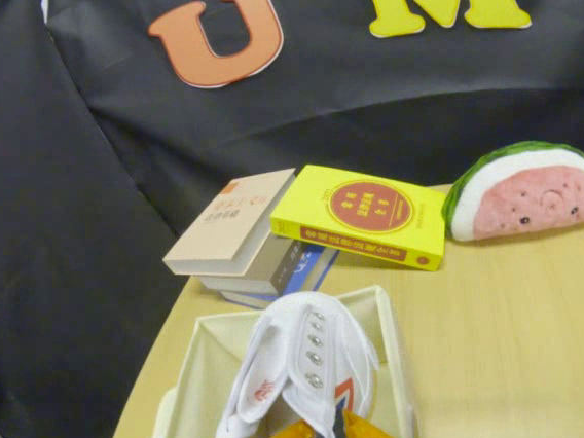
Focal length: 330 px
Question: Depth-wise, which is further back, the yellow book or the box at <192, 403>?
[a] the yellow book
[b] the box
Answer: [a]

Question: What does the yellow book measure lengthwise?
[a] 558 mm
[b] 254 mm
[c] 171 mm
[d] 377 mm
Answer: [b]

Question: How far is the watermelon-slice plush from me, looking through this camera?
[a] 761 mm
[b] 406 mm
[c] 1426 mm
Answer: [b]

